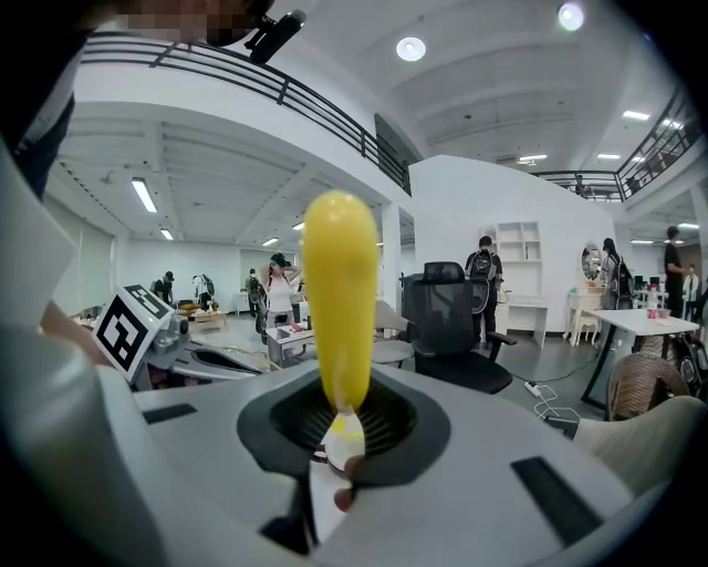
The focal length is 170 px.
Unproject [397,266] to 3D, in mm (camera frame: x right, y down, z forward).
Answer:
(773, -230, 2792)

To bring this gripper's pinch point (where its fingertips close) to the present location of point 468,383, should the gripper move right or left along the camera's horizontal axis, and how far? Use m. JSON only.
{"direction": "right", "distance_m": 0.631}

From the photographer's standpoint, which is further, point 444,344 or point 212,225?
point 212,225

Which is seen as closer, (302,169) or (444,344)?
(444,344)

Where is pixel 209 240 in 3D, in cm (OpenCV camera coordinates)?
(-493.1, -134.4, 467.5)

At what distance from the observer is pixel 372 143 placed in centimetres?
273.2

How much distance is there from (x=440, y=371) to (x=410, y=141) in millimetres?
5500

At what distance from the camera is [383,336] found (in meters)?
2.898

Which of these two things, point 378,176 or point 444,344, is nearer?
point 444,344

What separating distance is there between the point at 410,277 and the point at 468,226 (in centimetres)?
167.6

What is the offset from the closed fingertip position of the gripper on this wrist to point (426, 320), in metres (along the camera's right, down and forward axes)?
(0.554, 0.249, 1.052)

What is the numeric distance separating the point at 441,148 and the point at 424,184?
395.6 cm

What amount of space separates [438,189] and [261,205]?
143.78 inches

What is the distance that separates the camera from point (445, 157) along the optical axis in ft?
9.143

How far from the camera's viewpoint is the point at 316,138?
157.0cm

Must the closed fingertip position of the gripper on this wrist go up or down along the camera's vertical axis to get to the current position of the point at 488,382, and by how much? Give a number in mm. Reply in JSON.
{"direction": "down", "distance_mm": 510}

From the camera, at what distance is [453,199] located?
9.092 feet

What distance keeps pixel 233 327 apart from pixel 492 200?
635.7 centimetres

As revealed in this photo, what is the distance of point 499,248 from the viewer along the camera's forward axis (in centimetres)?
220.1

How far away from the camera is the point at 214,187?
2.132 metres

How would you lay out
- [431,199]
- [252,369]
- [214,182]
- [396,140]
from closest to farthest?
1. [252,369]
2. [214,182]
3. [431,199]
4. [396,140]

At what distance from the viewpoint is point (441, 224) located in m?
2.946

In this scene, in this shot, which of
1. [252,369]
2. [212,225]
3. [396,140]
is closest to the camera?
[252,369]

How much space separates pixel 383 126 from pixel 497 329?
241.75 inches

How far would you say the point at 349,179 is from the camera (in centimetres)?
207.7

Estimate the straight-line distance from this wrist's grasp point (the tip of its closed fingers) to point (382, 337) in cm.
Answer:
302.7

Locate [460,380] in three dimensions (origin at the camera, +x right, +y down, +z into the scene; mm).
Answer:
(596, 554, 745)
